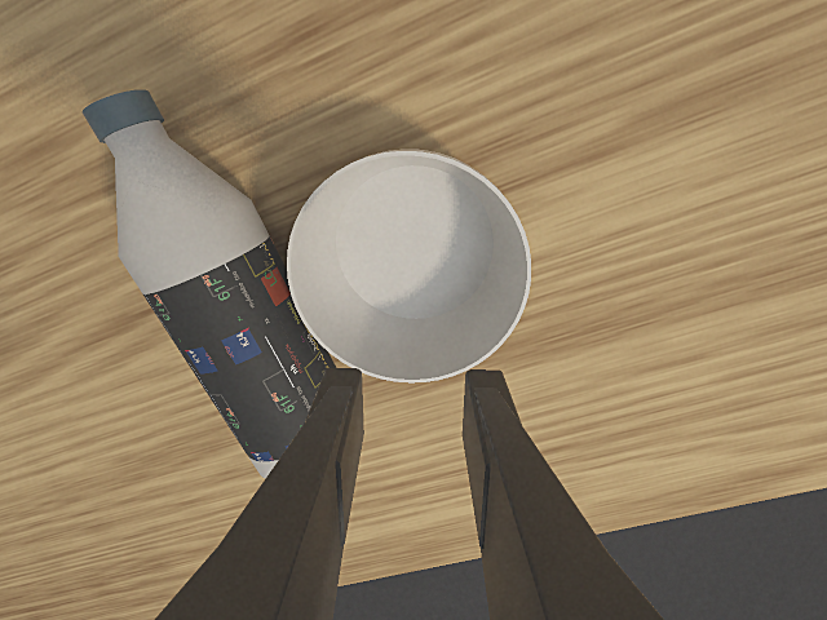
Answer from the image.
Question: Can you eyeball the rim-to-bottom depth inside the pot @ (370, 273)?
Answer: 5.3 centimetres

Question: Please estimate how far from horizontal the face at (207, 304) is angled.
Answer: 16 degrees

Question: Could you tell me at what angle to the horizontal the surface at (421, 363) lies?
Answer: 86 degrees

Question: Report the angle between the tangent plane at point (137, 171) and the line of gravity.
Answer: 60 degrees

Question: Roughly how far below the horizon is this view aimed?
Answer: 66 degrees

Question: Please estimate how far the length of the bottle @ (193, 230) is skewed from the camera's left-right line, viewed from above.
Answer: 69 degrees

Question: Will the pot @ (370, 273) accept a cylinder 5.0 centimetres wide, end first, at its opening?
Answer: yes

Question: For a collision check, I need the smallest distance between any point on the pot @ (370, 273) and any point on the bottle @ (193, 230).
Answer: 0.9 centimetres

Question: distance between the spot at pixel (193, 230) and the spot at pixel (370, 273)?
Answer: 10.0 centimetres

